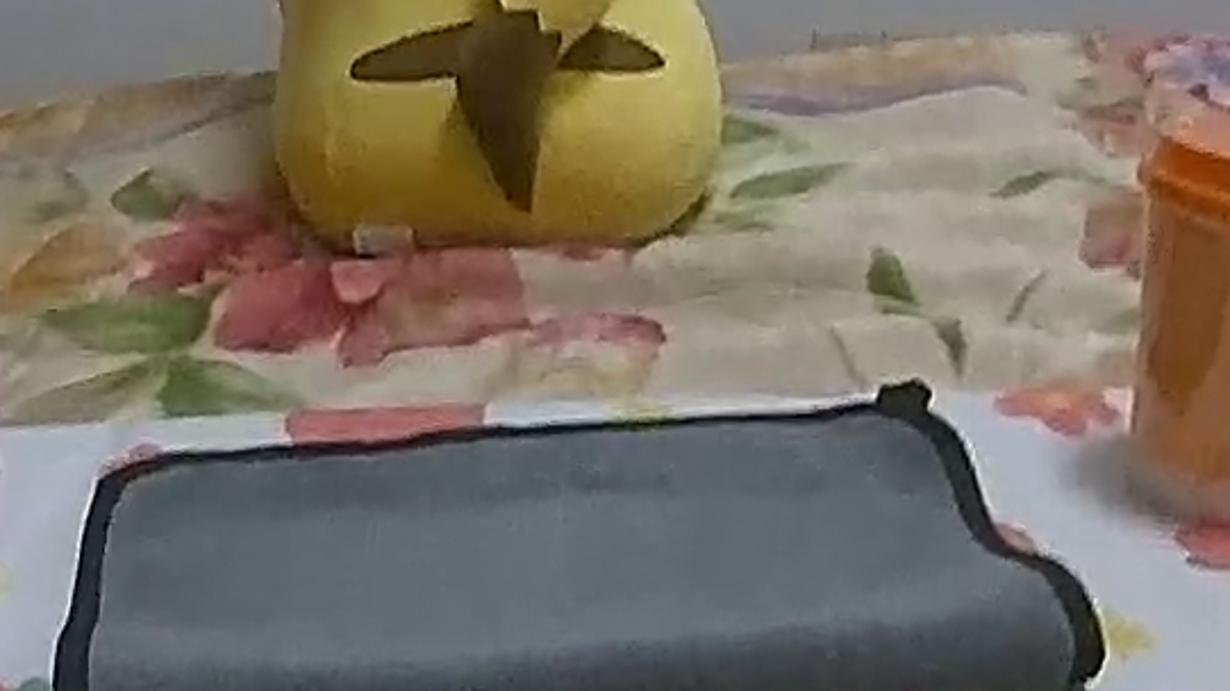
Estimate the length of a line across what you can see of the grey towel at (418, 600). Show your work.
Physical size ≈ 30.1 cm
Edge pixels: (63, 635), (1009, 544)
Size in the image = √((1009 − 63)² + (635 − 544)²) = 950 px
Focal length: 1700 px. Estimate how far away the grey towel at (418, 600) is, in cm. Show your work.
Distance = focal length × physical size ÷ size in the image = 1700 × 30.1 ÷ 950 = 53.9 cm
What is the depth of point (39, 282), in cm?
85.4
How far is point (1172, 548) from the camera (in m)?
0.55
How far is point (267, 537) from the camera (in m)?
0.54
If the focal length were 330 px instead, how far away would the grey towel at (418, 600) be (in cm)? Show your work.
Distance = focal length × physical size ÷ size in the image = 330 × 30.1 ÷ 950 = 10.5 cm
